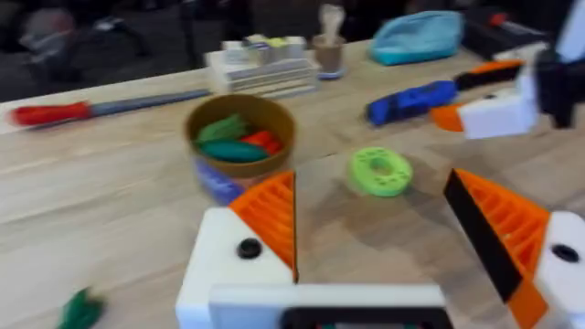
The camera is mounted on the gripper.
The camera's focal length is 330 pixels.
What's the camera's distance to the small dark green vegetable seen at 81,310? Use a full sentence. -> The camera is separated from the small dark green vegetable seen at 81,310 by 32.5 centimetres.
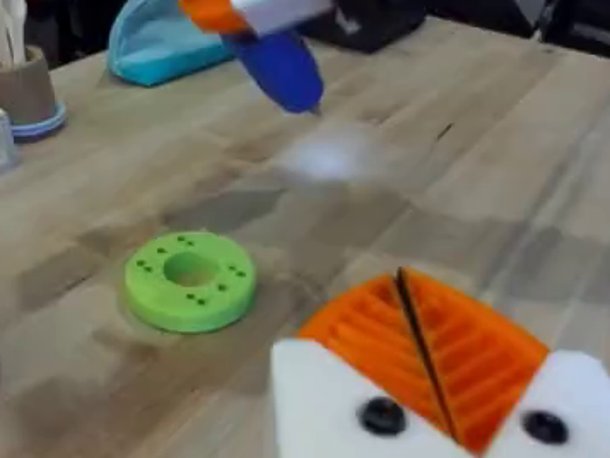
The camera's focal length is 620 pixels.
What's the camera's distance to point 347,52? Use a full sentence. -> The camera is separated from point 347,52 by 82.0 centimetres.
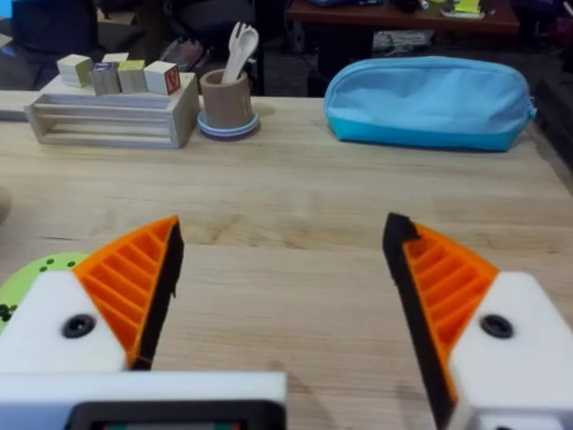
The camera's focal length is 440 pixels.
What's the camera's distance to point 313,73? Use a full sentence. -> The camera is separated from point 313,73 by 153.5 centimetres.
